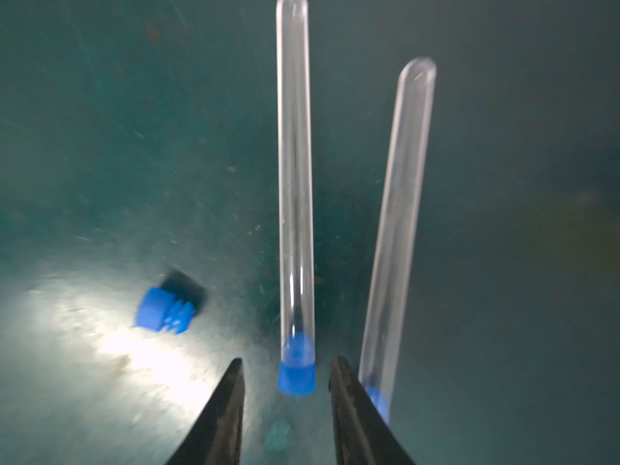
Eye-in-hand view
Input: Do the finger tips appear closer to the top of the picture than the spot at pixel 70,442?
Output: Yes.
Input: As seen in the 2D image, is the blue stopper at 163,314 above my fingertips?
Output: Yes.
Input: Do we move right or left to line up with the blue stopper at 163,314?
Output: Should be left.
